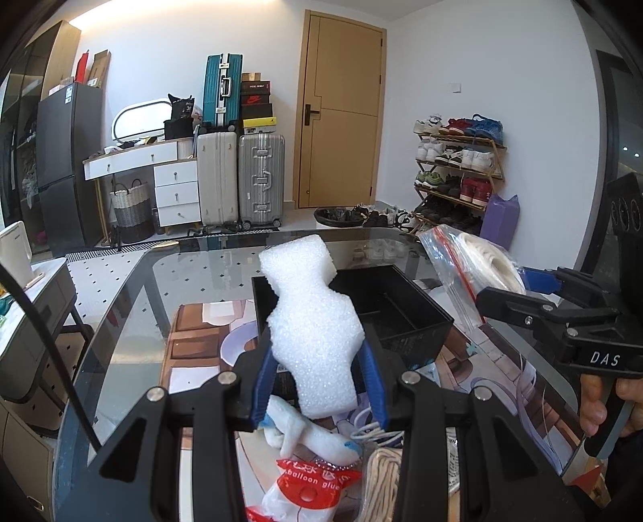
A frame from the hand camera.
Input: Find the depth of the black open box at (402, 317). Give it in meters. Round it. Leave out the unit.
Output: 0.3
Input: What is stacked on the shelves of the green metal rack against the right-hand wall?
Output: The rack isn't green metal; it has brown wooden-looking shelves, and they hold pairs of shoes.
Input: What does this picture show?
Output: A black two-fingered gripper holds a piece of white foam above a cluttered table, in a room with suitcases, a closed door and a shoe rack behind.
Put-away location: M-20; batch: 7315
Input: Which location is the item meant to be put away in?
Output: Location M-20
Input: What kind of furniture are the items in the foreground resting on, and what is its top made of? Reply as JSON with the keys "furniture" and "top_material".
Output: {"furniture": "table", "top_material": "glass"}
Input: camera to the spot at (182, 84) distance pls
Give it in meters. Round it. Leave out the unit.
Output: 1.4
